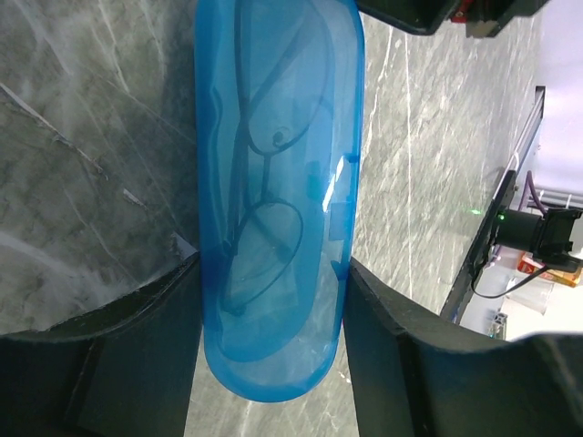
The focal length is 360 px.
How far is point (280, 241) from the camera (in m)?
0.124
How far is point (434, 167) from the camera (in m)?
0.355
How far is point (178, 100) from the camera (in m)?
0.139
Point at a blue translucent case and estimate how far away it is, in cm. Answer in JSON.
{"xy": [280, 64], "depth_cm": 11.1}
